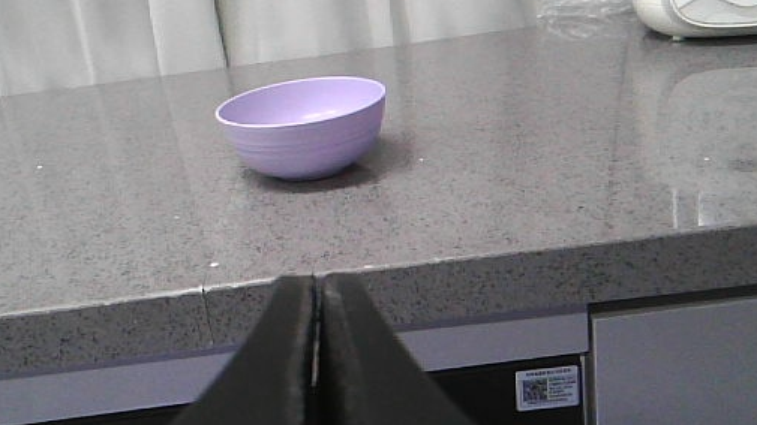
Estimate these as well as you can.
Input: How far does the TCP still need to travel forward to reach the level of the lavender bowl at [306, 129]? In m, please.
Output: 0.386 m
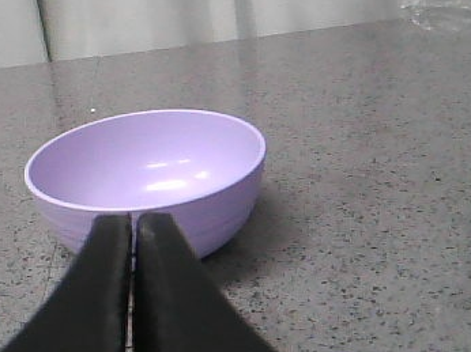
Input: How far does the TCP still need to travel forward to reach the level of the lavender bowl at [188, 165]? In m, please.
Output: 0.274 m
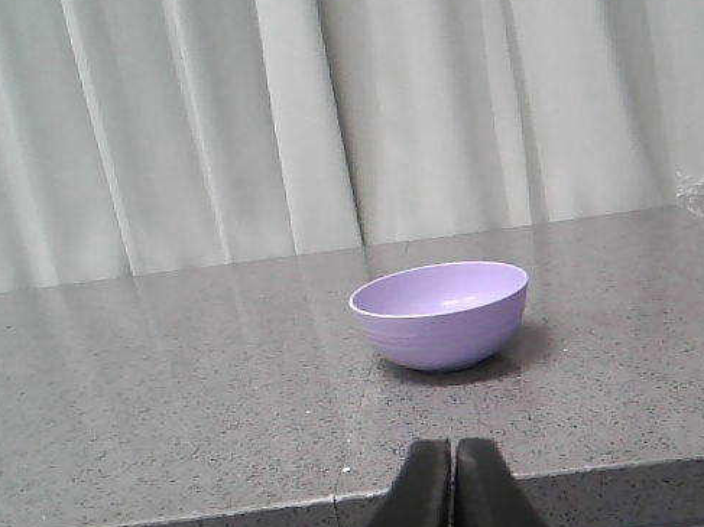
Input: How far does the TCP still need to travel forward to reach the level of the lavender bowl at [437, 315]? In m, please.
Output: 0.336 m
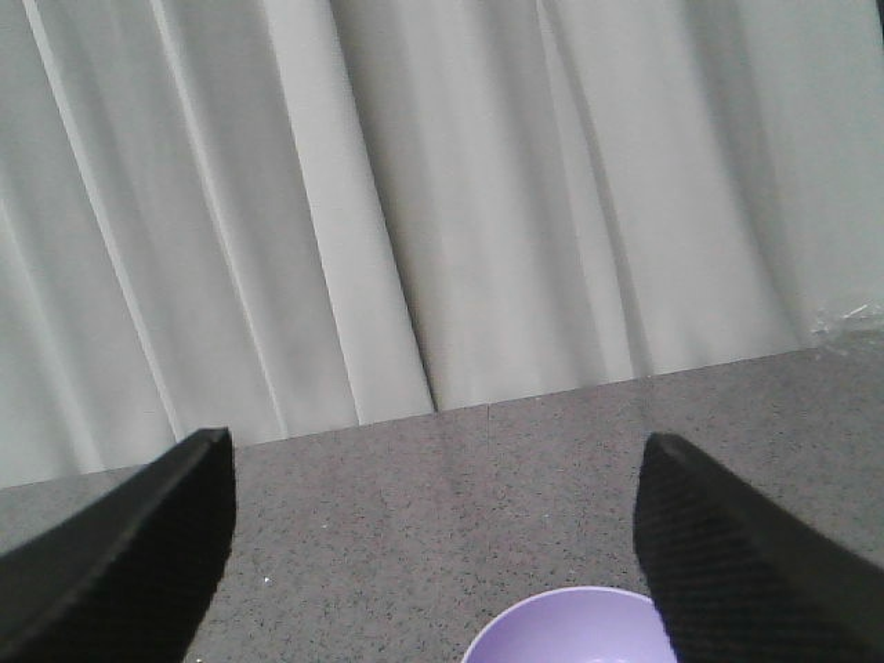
Input: How far does the TCP still need to travel forward to reach the level of the bowl at [572, 625]? In m, please.
Output: 0.209 m
